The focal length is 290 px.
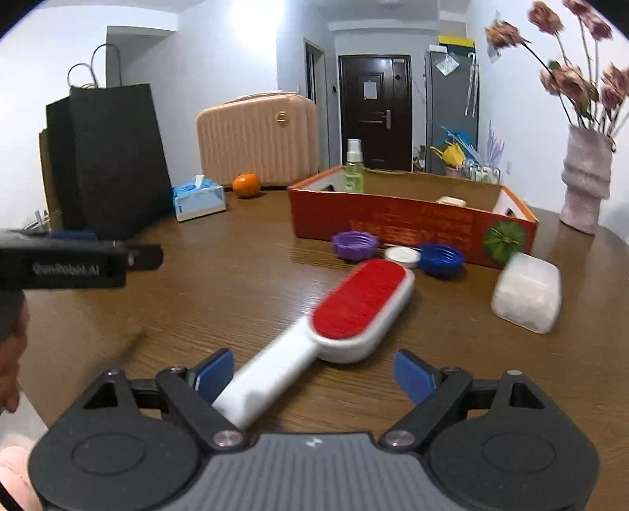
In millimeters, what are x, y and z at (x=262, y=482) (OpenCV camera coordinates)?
(-10, 36, 43)

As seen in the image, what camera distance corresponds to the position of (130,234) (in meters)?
0.472

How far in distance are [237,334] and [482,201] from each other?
18.38 inches

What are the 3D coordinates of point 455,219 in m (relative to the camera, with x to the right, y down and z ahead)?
(0.157, -0.072, 0.298)

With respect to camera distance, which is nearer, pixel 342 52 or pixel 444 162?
pixel 444 162

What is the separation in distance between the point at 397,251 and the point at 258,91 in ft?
9.206

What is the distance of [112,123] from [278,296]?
1.564ft

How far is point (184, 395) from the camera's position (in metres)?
0.072

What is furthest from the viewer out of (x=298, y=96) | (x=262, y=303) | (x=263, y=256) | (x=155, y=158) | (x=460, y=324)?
(x=298, y=96)

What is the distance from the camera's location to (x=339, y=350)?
0.188 meters

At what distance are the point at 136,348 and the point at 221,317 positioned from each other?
0.085 meters

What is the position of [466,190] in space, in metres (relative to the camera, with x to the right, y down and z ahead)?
(0.270, -0.167, 0.458)

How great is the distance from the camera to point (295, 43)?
2408 millimetres

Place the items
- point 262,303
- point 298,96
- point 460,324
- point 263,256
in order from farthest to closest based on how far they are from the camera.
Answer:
1. point 298,96
2. point 263,256
3. point 262,303
4. point 460,324

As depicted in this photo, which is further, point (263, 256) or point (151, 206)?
point (151, 206)

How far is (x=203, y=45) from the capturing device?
218.2 cm

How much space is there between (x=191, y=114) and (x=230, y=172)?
2.817 metres

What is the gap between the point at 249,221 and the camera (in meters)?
0.477

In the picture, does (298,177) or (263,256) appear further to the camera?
(298,177)

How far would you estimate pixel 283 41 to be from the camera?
216.5 centimetres

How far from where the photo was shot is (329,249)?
36.4 cm

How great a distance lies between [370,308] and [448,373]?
0.397 ft

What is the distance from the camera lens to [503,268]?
0.981 ft
